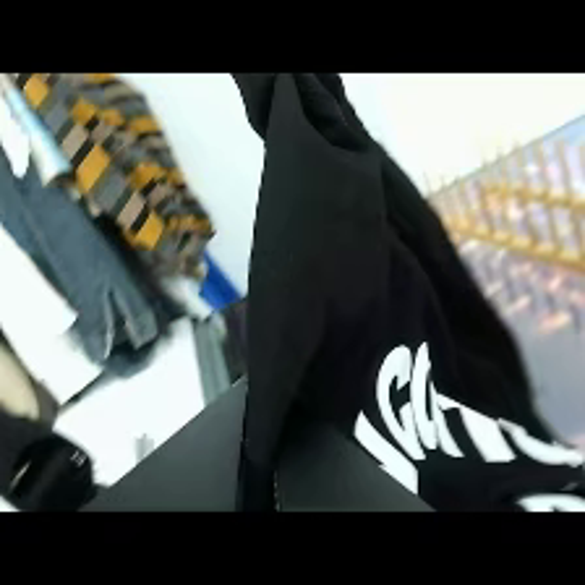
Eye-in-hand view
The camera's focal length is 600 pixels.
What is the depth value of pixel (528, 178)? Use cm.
roughly 100.0 cm
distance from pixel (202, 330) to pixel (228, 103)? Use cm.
roughly 53.3 cm
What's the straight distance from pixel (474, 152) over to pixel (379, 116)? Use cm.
roughly 21.0 cm
